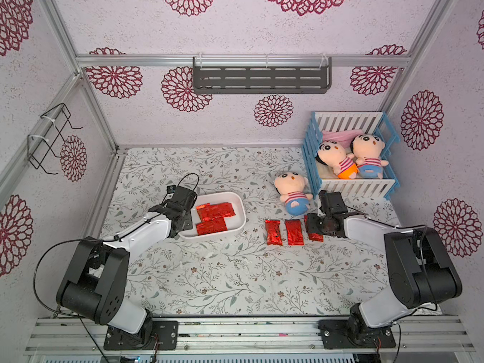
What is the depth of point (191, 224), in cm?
84.9
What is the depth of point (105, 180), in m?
1.174
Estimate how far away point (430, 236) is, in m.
0.494
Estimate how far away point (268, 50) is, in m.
0.943
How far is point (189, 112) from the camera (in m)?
1.152
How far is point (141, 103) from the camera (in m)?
1.109
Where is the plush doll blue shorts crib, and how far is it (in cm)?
(367, 149), 102.0 cm
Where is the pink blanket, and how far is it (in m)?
(345, 138), 1.117 m
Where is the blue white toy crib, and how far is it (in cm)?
(347, 154), 105.3 cm
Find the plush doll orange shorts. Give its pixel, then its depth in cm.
(333, 154), 103.0 cm
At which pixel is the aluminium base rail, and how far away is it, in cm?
(53, 335), 76.5 cm
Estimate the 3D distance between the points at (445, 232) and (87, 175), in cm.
127.9
